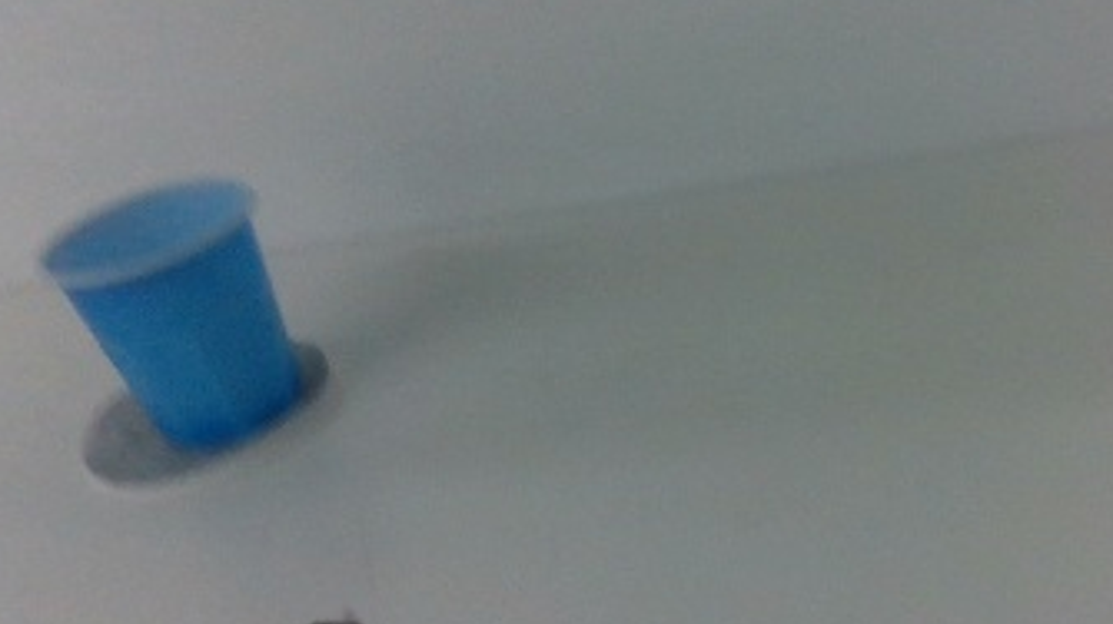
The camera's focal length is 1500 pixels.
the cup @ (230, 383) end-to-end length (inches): 3.7
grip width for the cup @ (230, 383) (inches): 2.3
